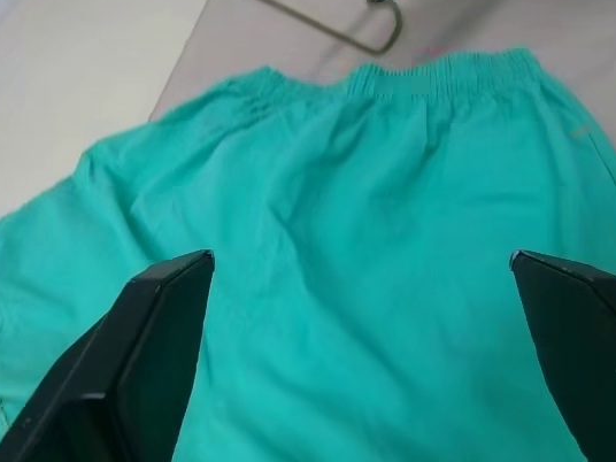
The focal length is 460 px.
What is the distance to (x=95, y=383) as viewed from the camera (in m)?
0.060

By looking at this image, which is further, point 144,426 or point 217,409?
point 217,409

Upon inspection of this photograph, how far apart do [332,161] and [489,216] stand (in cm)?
9.5

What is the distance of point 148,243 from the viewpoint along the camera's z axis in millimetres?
314

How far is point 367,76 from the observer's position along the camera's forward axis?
28.9 cm

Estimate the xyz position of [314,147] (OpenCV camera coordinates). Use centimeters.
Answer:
(0.4, -5.1, 27.7)

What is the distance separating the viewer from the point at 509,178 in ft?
0.780

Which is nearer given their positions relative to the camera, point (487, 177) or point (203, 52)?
point (487, 177)

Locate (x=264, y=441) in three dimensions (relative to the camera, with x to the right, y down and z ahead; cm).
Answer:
(-2.1, 10.2, 21.5)

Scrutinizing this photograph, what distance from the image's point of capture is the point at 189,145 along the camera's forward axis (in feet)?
1.116

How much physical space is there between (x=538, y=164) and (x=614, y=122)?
56mm

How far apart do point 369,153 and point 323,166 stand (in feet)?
0.093

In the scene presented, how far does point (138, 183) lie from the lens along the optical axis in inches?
13.89

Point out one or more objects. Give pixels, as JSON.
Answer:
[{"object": "wire hanger", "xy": [317, 14]}]

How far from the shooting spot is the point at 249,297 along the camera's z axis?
0.255 metres

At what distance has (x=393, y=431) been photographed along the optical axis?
0.653ft

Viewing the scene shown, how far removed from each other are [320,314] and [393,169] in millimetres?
94
